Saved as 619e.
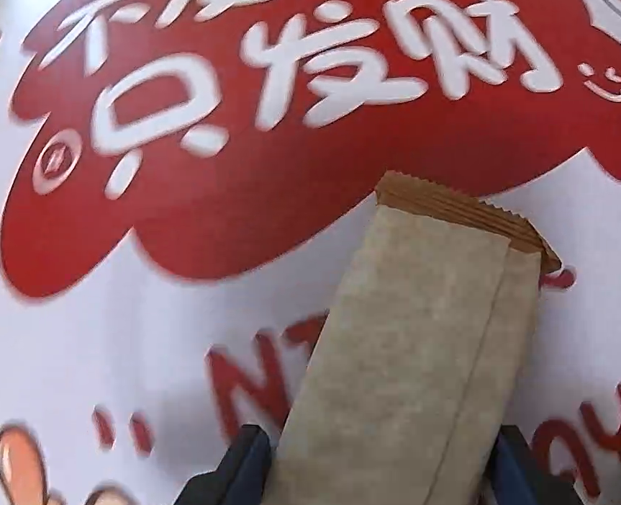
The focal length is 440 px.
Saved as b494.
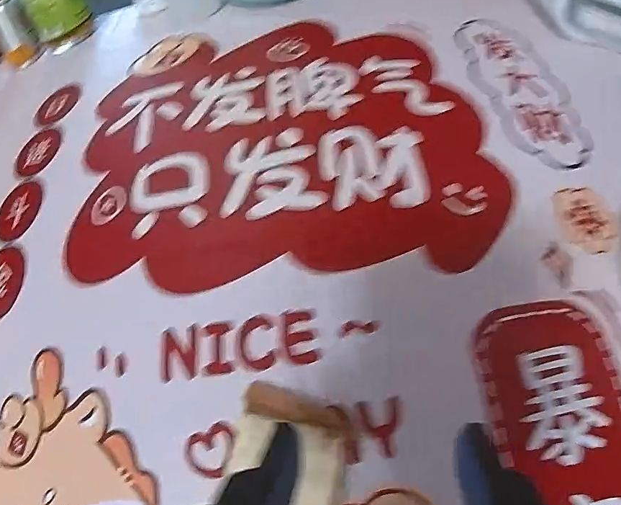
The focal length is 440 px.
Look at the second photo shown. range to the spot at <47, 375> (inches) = 9.3
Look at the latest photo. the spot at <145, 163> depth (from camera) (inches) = 12.6
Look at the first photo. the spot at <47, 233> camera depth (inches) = 6.1
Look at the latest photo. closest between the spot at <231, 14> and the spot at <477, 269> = spot at <477, 269>
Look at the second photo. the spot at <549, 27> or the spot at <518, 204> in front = spot at <518, 204>
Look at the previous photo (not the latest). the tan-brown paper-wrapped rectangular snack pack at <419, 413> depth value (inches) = 3.9
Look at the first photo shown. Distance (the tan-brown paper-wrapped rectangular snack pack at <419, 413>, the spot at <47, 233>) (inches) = 6.0
